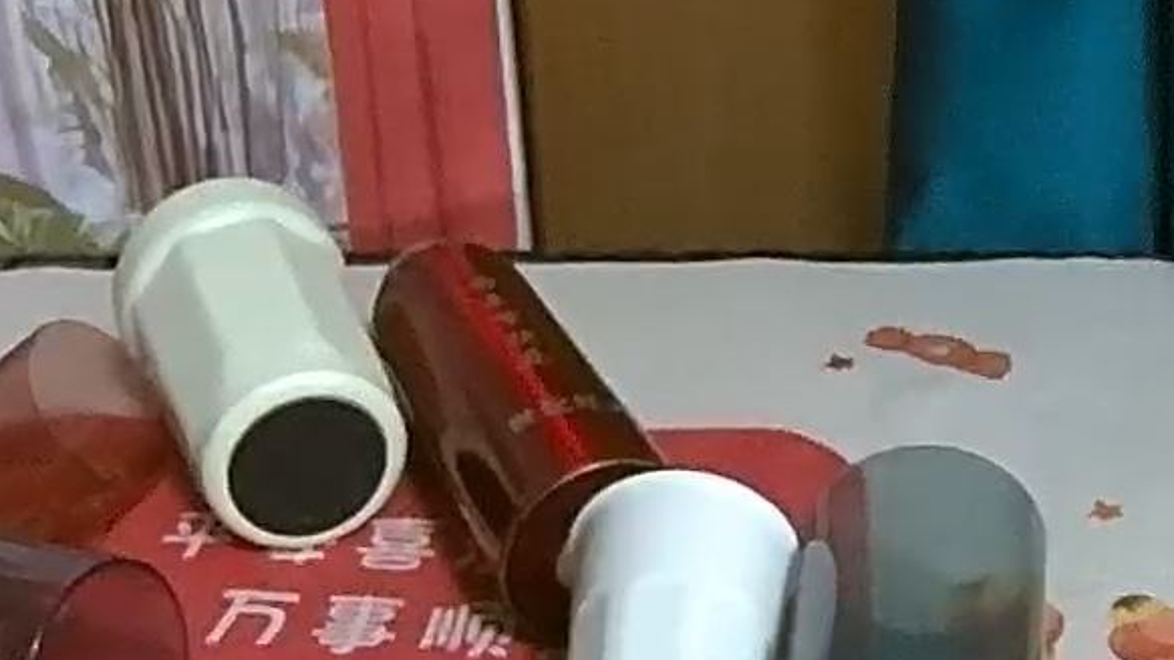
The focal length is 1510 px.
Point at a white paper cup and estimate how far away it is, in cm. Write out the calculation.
Position in the image: (679, 566)
Endpoints: (573, 614), (775, 649)
Size in the image = √((775 − 573)² + (649 − 614)²) = 205 px
Physical size ≈ 5.2 cm
Distance from the camera = focal length × physical size / size in the image = 1510 × 5.2 / 205 = 38.3 cm
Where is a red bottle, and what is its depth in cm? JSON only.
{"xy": [512, 411], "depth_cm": 45.6}
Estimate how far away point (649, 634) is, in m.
0.371
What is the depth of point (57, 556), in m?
0.381
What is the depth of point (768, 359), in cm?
58.8
